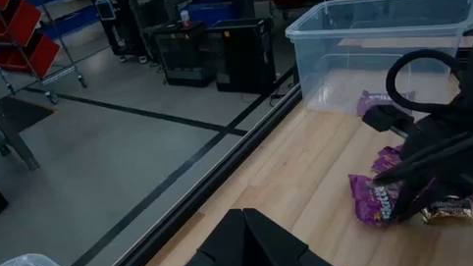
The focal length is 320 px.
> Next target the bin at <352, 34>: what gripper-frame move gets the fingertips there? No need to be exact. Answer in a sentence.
It's 193 mm to the right, 81 mm up and 395 mm forward.
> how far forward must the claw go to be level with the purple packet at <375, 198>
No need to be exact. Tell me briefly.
Approx. 253 mm.
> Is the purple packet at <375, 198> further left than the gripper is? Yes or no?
No.
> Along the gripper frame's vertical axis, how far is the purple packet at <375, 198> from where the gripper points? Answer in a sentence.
The TCP, moving up or down in the gripper's own frame to center on the purple packet at <375, 198>, needs to go 110 mm down.
